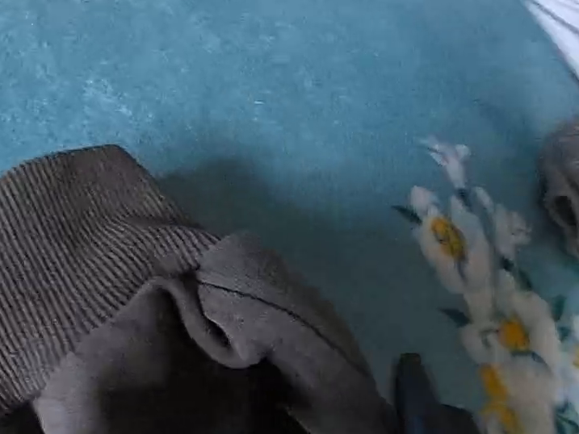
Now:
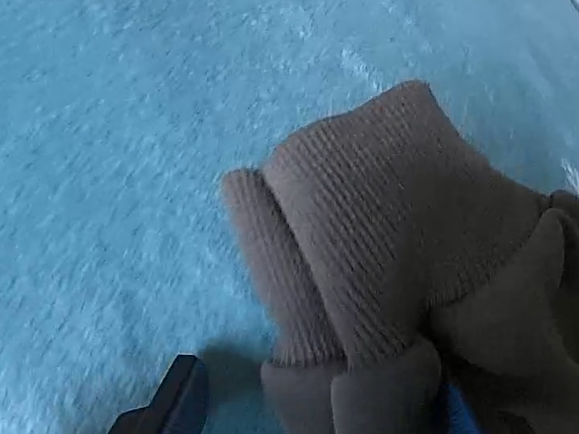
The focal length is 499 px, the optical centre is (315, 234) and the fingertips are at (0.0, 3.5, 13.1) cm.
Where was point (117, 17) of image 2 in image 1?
out of view
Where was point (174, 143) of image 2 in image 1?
out of view
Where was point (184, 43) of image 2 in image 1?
out of view
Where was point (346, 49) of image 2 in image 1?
[92, 77]
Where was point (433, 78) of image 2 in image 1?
[215, 79]
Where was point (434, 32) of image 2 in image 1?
[229, 24]
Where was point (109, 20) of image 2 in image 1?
out of view
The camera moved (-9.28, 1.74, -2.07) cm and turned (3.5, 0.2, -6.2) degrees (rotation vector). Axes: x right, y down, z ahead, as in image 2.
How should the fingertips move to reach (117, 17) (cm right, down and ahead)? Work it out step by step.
In image 1: out of view, so can't triangulate
Depth ≈ 14.0 cm
Right of the camera ≈ -6.4 cm
Down from the camera ≈ -7.0 cm
From the fingertips = (right, down, depth) - fingertips = (-6.4, -7.0, 14.0) - (0.0, 3.5, 13.1) = (-6.4, -10.5, 0.9) cm
If I closed now, would that point be between the fingertips? no
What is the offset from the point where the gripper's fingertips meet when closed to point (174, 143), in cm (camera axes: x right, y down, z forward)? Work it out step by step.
In image 1: out of view, so can't triangulate
Depth ≈ 13.8 cm
Right of the camera ≈ -4.1 cm
Down from the camera ≈ -2.6 cm
From the fingertips = (right, down, depth) - fingertips = (-4.1, -2.6, 13.8) - (0.0, 3.5, 13.1) = (-4.1, -6.1, 0.7) cm
If I closed now, would that point be between the fingertips? no
